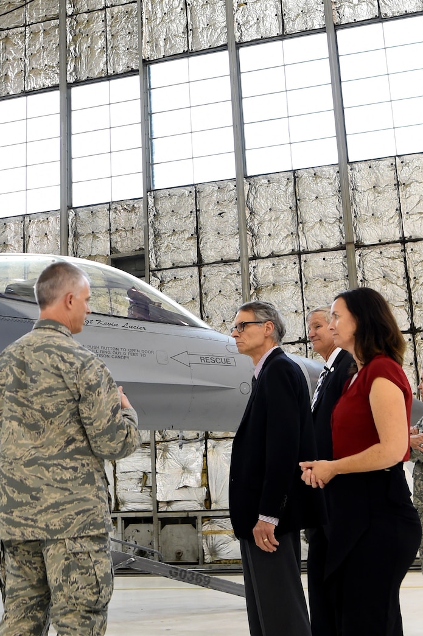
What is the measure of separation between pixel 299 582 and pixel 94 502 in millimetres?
1084

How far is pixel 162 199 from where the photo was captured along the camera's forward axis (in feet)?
45.1

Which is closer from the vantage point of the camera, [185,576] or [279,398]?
[279,398]

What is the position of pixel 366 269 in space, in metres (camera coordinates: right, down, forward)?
(2.36, -0.77, 12.88)

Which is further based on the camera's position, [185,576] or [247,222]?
[247,222]

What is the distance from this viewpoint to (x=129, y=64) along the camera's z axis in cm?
1437

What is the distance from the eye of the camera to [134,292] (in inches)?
272

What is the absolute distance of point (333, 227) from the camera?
13060mm

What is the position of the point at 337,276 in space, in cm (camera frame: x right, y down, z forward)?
(193, -67, 1293)

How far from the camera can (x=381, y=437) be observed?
9.64ft

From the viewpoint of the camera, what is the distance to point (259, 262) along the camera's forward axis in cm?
1325

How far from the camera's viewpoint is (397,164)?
512 inches

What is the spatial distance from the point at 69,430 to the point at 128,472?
10.5 m

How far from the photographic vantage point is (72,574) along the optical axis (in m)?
2.92

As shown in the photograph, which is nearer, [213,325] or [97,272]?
[97,272]

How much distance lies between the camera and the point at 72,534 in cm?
294

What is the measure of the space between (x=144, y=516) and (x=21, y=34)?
909 centimetres

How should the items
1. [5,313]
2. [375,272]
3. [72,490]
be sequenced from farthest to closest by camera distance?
[375,272] > [5,313] > [72,490]

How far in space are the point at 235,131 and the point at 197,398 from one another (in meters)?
7.77

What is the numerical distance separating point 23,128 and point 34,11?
7.78 feet

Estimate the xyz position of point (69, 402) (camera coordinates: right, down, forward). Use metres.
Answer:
(-0.52, 0.31, 3.03)

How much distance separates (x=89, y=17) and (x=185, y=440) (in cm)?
791

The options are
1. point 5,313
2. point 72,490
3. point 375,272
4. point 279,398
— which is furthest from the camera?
point 375,272
